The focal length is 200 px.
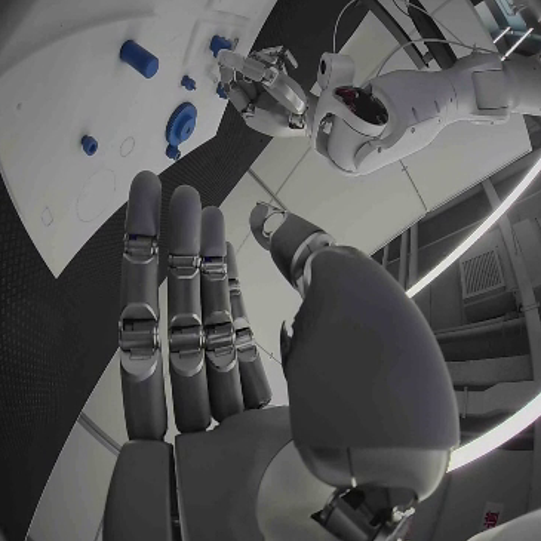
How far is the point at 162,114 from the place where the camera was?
0.747 feet

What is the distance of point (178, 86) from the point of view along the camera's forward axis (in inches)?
8.49

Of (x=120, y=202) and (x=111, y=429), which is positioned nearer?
(x=120, y=202)

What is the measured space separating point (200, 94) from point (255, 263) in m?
1.486

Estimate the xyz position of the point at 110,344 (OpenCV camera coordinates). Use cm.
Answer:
(-52.8, 18.1, 51.6)

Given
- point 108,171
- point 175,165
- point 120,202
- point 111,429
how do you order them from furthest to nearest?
point 111,429 → point 175,165 → point 120,202 → point 108,171

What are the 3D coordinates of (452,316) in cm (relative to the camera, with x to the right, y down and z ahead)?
(250.9, 44.7, 202.8)

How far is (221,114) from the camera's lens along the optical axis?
395 mm

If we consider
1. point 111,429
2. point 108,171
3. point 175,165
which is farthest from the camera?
point 111,429

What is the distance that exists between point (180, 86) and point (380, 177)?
1584mm

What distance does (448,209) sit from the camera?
2857 millimetres

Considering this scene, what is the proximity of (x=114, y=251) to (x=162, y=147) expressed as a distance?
0.601 ft

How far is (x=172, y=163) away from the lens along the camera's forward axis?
1.118 feet

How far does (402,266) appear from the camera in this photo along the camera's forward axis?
289.4 cm

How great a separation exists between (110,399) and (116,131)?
4.712ft

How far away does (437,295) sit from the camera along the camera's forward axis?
90.82 inches

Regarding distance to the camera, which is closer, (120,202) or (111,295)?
(120,202)

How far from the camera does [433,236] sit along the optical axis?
2928mm

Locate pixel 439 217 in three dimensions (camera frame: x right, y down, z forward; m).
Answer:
(3.211, -0.901, 2.980)

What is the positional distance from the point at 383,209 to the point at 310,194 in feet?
2.061

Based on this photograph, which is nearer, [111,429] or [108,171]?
[108,171]

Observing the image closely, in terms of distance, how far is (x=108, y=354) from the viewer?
0.536 metres

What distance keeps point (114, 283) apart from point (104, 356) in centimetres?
29.3
